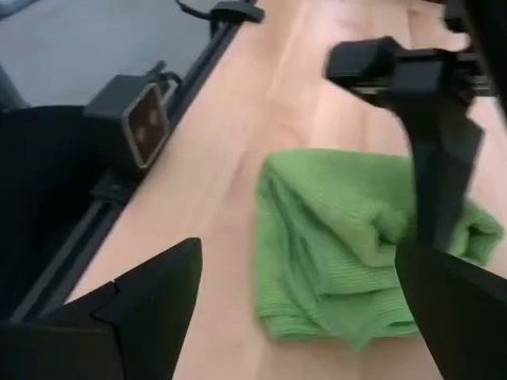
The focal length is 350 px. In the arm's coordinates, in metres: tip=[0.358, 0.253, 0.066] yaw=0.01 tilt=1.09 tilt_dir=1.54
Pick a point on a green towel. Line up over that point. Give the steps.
Green towel: at (334, 195)
Spot straight below the gripper: (282, 335)
Offset right in the picture: about 0.024 m
Offset up in the picture: about 0.058 m
Picture right, in the arm's axes = (cos(yaw), sin(yaw)) = (cos(0.01), sin(0.01)) = (1.000, 0.010)
Picture up, in the arm's axes = (-sin(yaw), cos(yaw)) = (-0.010, 1.000)
Move = offset right * picture right + offset up * picture up = 0.024 * (1.000, 0.010) + 0.058 * (-0.010, 1.000) = (0.023, 0.058) m
Goal = tip + move = (0.358, 0.253) + (0.023, 0.058) = (0.381, 0.311) m
Length of the move = sqrt(0.023^2 + 0.058^2) = 0.062 m
Already lined up (within 0.02 m)? 0.062 >= 0.02, so no
